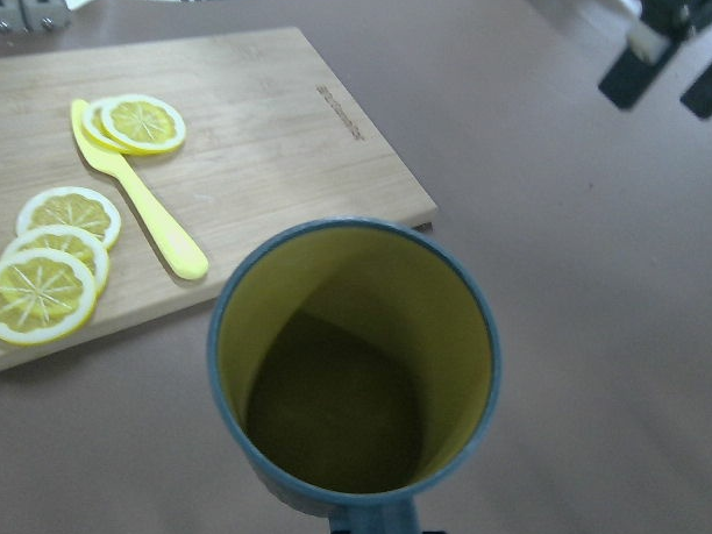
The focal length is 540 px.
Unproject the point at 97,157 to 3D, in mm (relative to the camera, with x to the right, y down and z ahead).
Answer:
(-174, -73, 362)

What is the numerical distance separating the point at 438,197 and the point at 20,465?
353mm

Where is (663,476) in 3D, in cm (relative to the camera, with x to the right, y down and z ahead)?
(21.3, 14.5, 37.3)

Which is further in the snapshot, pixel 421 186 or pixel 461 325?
pixel 421 186

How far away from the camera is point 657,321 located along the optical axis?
460 millimetres

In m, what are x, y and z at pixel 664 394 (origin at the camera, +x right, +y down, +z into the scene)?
(0.237, 0.098, 0.415)

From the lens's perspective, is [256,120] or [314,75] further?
[314,75]

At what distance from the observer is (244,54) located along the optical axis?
0.482 meters

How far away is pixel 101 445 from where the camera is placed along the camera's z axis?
0.285m

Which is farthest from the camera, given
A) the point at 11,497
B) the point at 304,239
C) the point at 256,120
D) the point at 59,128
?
the point at 256,120

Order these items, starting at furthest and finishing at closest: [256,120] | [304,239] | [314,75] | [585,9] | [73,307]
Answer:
1. [585,9]
2. [314,75]
3. [256,120]
4. [73,307]
5. [304,239]

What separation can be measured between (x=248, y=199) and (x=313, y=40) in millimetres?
248

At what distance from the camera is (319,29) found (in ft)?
1.854

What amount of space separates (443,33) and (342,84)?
0.187m

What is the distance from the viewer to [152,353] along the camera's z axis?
32.1 cm

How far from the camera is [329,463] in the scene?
0.175 m

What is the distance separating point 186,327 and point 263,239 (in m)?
0.079

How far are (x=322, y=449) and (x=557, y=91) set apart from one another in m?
0.580

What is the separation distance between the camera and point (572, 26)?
2.431 feet

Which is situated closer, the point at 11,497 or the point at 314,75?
the point at 11,497

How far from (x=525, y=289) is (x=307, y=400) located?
297 millimetres

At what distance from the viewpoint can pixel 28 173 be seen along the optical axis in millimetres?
347

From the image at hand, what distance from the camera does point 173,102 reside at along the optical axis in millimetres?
421
